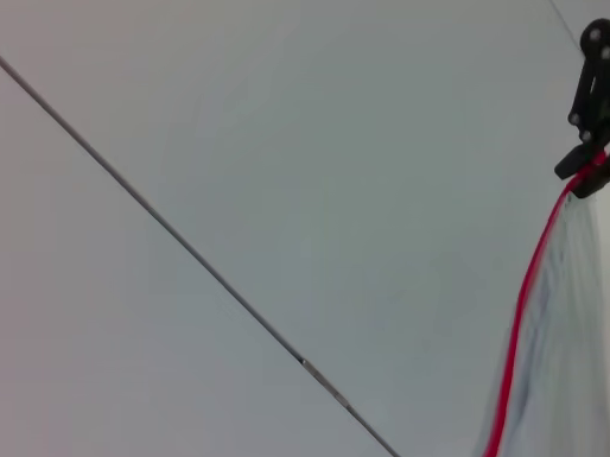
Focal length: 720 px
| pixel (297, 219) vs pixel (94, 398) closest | pixel (94, 398) |
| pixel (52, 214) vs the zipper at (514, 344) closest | pixel (52, 214) |
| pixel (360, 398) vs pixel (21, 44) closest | pixel (21, 44) |
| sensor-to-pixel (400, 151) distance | 0.489 m |
